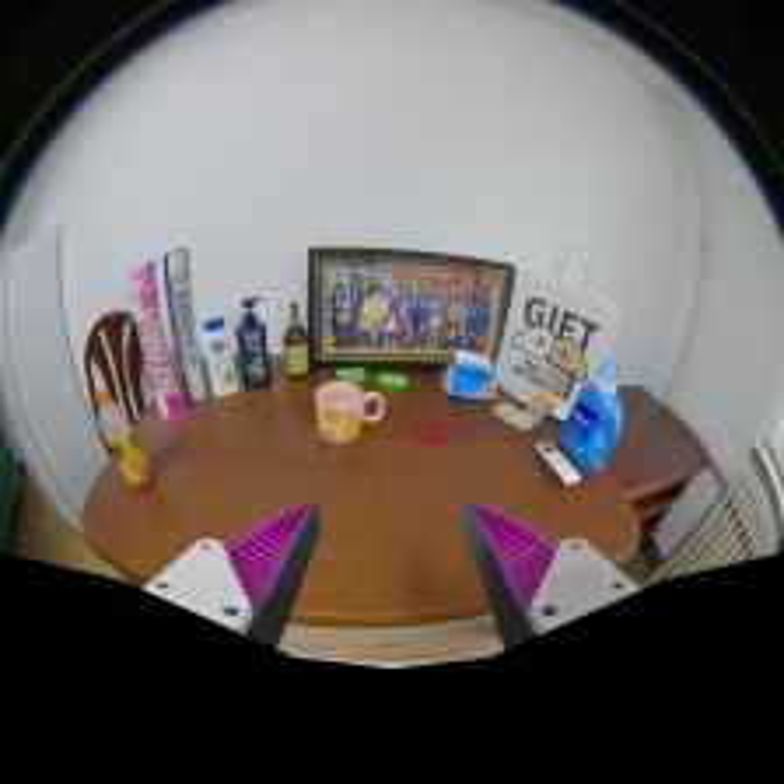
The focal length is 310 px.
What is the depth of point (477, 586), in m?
0.368
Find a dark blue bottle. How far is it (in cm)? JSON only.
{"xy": [250, 337], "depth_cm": 69.7}
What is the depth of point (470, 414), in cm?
75.1
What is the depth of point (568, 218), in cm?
81.8
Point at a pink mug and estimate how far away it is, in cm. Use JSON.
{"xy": [341, 407], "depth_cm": 58.1}
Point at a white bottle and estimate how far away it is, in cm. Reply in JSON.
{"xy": [222, 369], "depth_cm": 69.2}
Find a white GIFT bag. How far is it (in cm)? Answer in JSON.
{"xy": [558, 337], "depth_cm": 69.9}
